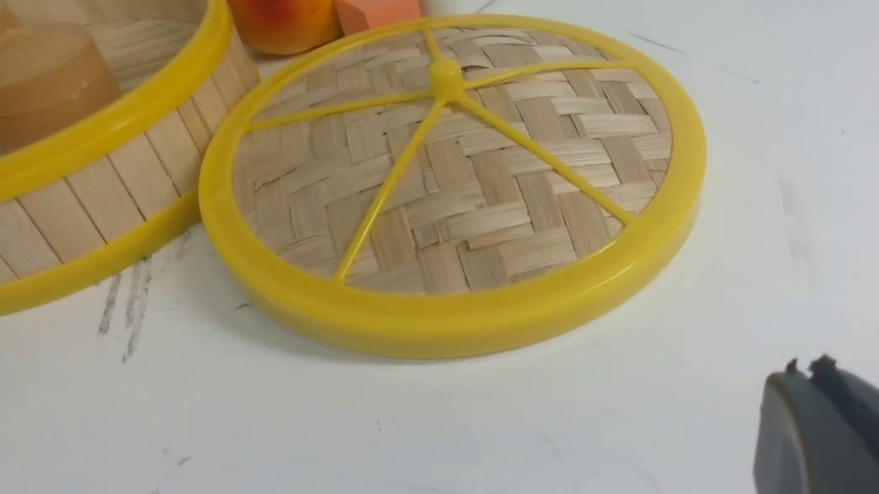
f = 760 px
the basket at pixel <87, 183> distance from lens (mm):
319
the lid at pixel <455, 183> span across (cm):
21
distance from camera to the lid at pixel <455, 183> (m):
0.30
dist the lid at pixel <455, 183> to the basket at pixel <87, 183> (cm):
16
